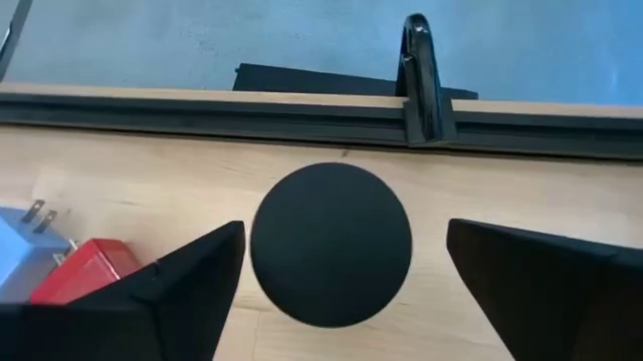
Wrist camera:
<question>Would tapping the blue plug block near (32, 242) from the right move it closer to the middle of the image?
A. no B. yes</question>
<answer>A.</answer>
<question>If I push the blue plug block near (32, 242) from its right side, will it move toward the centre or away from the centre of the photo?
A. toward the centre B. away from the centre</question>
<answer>B.</answer>
